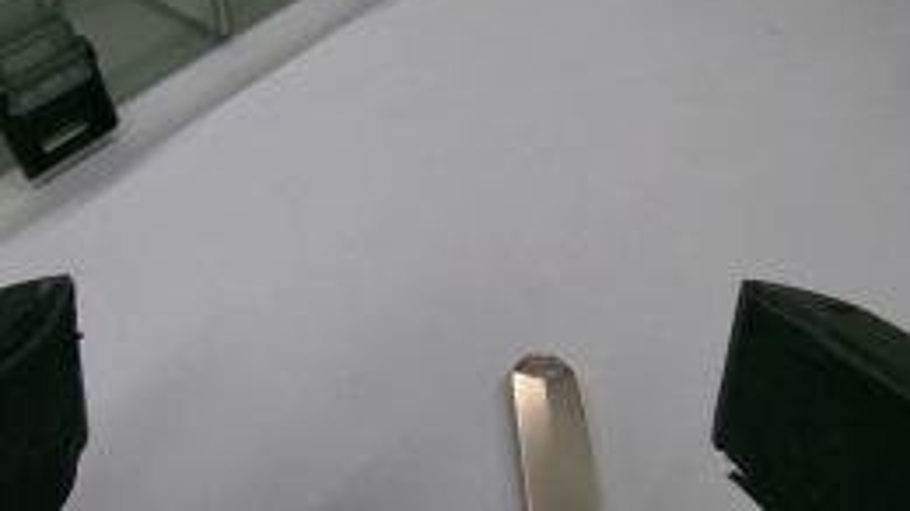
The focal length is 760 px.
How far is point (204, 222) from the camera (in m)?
0.176
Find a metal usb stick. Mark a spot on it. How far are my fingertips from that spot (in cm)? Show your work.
Where the fingertips would meet: pixel (415, 365), depth ≈ 11.4 cm
Metal usb stick: pixel (561, 456), depth ≈ 13.4 cm
Forward = object depth - fingertip depth = 13.4 - 11.4 = 2.0 cm
Right of the fingertips ≈ 2.8 cm
Down from the fingertips ≈ 1.7 cm
Straight-line distance = √(forward² + right² + down²) = √(2.0² + 2.8² + 1.7²) = 3.8 cm
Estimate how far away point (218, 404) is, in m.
0.145
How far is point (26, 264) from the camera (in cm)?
16.9
